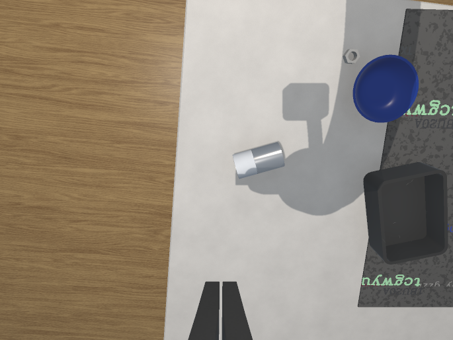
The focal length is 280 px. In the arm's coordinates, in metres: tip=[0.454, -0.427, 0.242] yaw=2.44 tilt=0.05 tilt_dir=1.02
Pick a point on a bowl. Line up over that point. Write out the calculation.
Bowl: pixel (385, 88)
Going straight down, the gripper lands at: (220, 148)
Gap right in the image ≈ 0.209 m
Gap up in the image ≈ 0.081 m
Image right, in the arm's axes = (cos(yaw), sin(yaw)) = (cos(2.44), sin(2.44)) = (-0.764, 0.645)
Image up, in the arm's axes = (-sin(yaw), cos(yaw)) = (-0.645, -0.764)
Move = gap right × image right + gap up × image up = 0.209 × (-0.764, 0.645) + 0.081 × (-0.645, -0.764) = (-0.212, 0.073) m
New position = tip + move = (0.454, -0.427) + (-0.212, 0.073) = (0.242, -0.354) m
Length of the move = √((-0.212)² + 0.073²) = 0.224 m
Lined up already (within 0.02 m)? 0.224 ≥ 0.02, so no
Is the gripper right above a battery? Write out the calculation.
Battery: pixel (258, 160)
Going straight down, the gripper lands at: (220, 148)
Gap right in the image ≈ 0.048 m
Gap up in the image ≈ -0.007 m
Image right, in the arm's axes = (cos(yaw), sin(yaw)) = (cos(2.44), sin(2.44)) = (-0.764, 0.645)
Image up, in the arm's axes = (-sin(yaw), cos(yaw)) = (-0.645, -0.764)
Move = gap right × image right + gap up × image up = 0.048 × (-0.764, 0.645) + (-0.007) × (-0.645, -0.764) = (-0.032, 0.036) m
New position = tip + move = (0.454, -0.427) + (-0.032, 0.036) = (0.422, -0.391) m
Length of the move = √((-0.032)² + 0.036²) = 0.048 m
Lined up (within 0.02 m)? 0.048 ≥ 0.02, so no
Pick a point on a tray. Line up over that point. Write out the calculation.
Tray: pixel (407, 211)
Going straight down, the gripper lands at: (220, 148)
Gap right in the image ≈ 0.267 m
Gap up in the image ≈ -0.088 m
Image right, in the arm's axes = (cos(yaw), sin(yaw)) = (cos(2.44), sin(2.44)) = (-0.764, 0.645)
Image up, in the arm's axes = (-sin(yaw), cos(yaw)) = (-0.645, -0.764)
Move = gap right × image right + gap up × image up = 0.267 × (-0.764, 0.645) + (-0.088) × (-0.645, -0.764) = (-0.147, 0.239) m
New position = tip + move = (0.454, -0.427) + (-0.147, 0.239) = (0.307, -0.188) m
Length of the move = √((-0.147)² + 0.239²) = 0.281 m
Lined up already (within 0.02 m)? 0.281 ≥ 0.02, so no
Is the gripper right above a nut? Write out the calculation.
Nut: pixel (355, 56)
Going straight down, the gripper lands at: (220, 148)
Gap right in the image ≈ 0.166 m
Gap up in the image ≈ 0.119 m
Image right, in the arm's axes = (cos(yaw), sin(yaw)) = (cos(2.44), sin(2.44)) = (-0.764, 0.645)
Image up, in the arm's axes = (-sin(yaw), cos(yaw)) = (-0.645, -0.764)
Move = gap right × image right + gap up × image up = 0.166 × (-0.764, 0.645) + 0.119 × (-0.645, -0.764) = (-0.204, 0.016) m
New position = tip + move = (0.454, -0.427) + (-0.204, 0.016) = (0.250, -0.411) m
Length of the move = √((-0.204)² + 0.016²) = 0.205 m
Lined up (within 0.02 m)? 0.205 ≥ 0.02, so no
